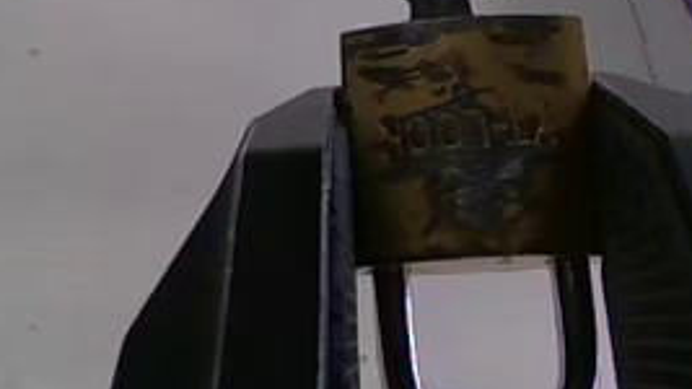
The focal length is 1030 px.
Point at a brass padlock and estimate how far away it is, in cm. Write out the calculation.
Position in the image: (465, 105)
Edge pixels: (462, 18), (477, 258)
Apparent size = √((477 - 462)² + (258 - 18)²) = 240 px
Real size ≈ 2.3 cm
Distance = focal length · real size / apparent size = 1030 · 2.3 / 240 = 9.9 cm
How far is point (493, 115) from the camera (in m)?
0.09
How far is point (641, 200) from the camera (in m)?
0.08
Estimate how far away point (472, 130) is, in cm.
9.4
